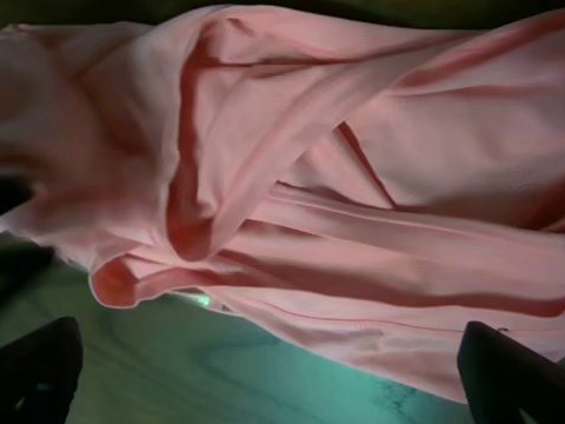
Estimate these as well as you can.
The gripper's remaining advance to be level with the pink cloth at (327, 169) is 117 millimeters.
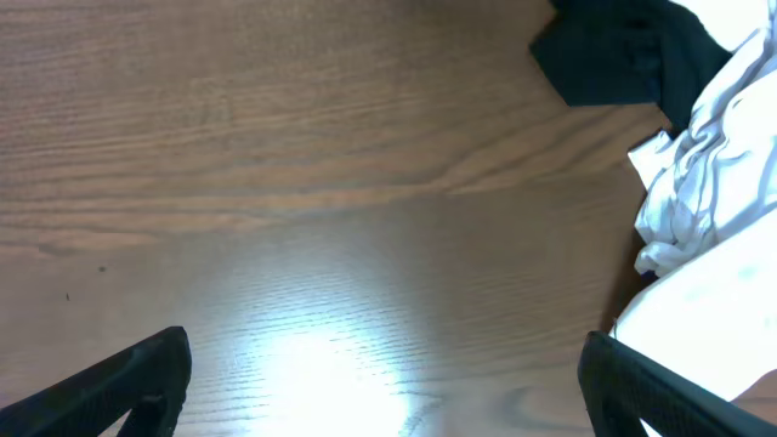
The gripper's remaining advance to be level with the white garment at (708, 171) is 213 millimeters.
